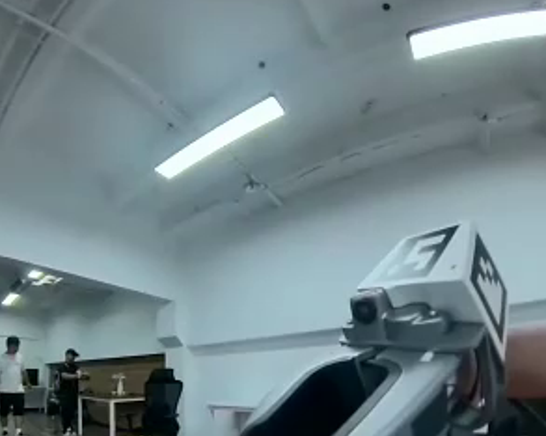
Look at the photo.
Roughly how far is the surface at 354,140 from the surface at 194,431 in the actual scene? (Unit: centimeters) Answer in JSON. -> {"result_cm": 388.8}
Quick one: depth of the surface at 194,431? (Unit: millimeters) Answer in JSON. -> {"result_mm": 2798}
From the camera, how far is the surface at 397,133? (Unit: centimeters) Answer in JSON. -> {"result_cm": 276.8}
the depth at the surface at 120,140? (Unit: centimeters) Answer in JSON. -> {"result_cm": 279.5}
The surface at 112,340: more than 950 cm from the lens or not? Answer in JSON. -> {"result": false}
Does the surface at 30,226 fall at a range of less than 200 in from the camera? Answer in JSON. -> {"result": true}
